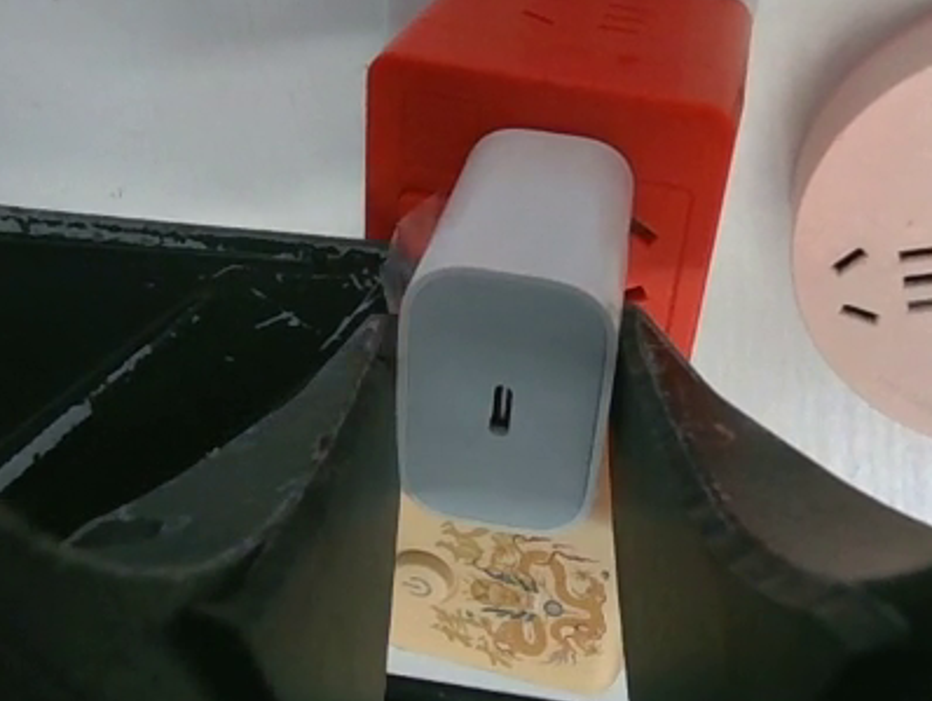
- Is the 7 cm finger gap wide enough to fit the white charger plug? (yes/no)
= Yes
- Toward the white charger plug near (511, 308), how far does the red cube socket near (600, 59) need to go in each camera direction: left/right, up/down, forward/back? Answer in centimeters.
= 1.4 left, 3.6 down and 4.0 back
